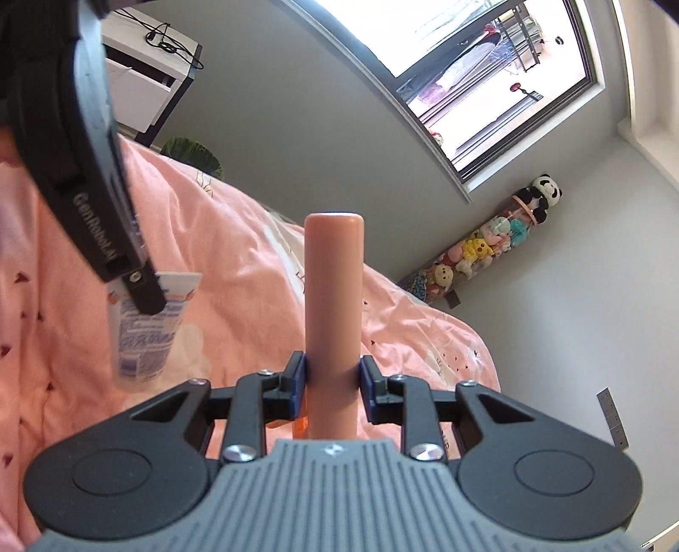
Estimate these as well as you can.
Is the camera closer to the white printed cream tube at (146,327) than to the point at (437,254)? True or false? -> true
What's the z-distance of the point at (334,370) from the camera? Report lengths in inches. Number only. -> 4.8
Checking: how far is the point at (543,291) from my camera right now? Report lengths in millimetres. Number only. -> 1798
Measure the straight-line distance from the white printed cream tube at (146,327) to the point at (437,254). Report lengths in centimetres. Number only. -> 228.4
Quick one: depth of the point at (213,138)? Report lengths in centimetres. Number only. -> 120.9
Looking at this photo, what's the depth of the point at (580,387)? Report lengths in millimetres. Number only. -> 1439
